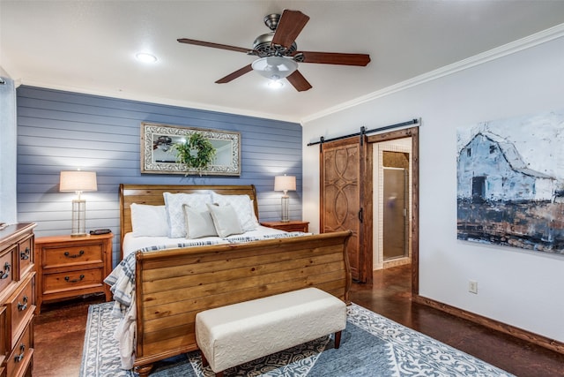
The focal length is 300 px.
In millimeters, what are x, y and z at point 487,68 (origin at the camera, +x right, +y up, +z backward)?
(1982, 1154, -2896)

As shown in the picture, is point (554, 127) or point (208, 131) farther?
point (208, 131)

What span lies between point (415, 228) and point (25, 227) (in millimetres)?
3546

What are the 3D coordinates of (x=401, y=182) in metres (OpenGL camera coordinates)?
(2.14, 0.11, -5.39)

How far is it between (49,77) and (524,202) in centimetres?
504

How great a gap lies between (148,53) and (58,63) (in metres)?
1.04

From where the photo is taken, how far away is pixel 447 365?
2.22 metres

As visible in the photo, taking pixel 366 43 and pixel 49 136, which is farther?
pixel 49 136

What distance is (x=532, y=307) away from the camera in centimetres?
257

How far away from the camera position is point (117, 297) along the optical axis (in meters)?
2.20

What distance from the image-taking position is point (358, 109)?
437cm

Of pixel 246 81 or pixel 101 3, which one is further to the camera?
pixel 246 81

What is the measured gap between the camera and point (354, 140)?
4.35 m

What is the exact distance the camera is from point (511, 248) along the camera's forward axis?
2.72 m

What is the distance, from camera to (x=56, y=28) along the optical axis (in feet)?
7.96

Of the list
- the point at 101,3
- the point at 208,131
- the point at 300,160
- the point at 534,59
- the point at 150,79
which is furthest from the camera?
the point at 300,160

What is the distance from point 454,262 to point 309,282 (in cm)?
159

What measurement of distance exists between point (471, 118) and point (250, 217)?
2.78 metres

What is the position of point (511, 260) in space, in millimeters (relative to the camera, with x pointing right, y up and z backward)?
(2077, -646, -2721)

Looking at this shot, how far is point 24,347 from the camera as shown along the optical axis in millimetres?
1686

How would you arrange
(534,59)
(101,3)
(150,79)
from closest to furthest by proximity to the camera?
(101,3), (534,59), (150,79)

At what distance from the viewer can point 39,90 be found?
3578 millimetres

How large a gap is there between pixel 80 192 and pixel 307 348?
3.26m
